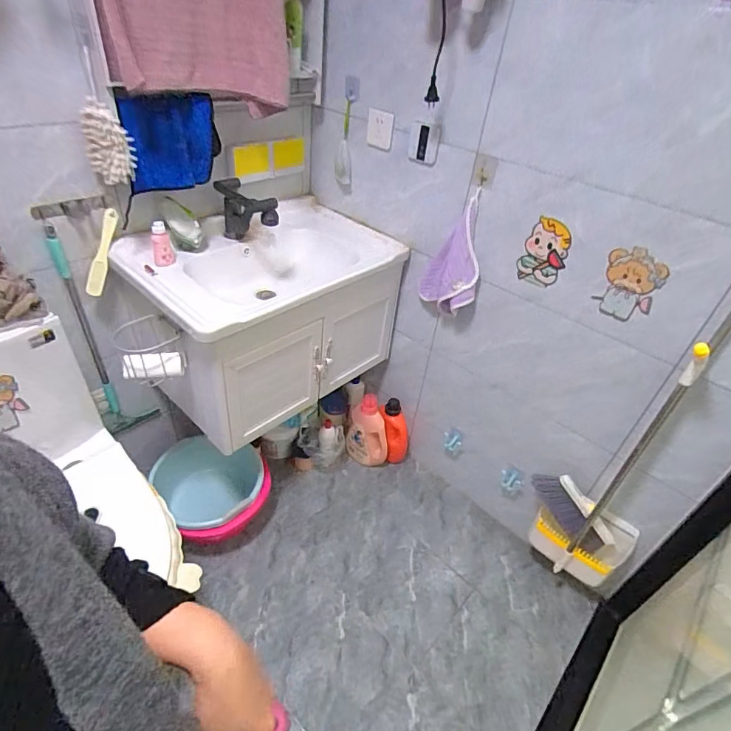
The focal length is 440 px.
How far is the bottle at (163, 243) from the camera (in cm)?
109.8
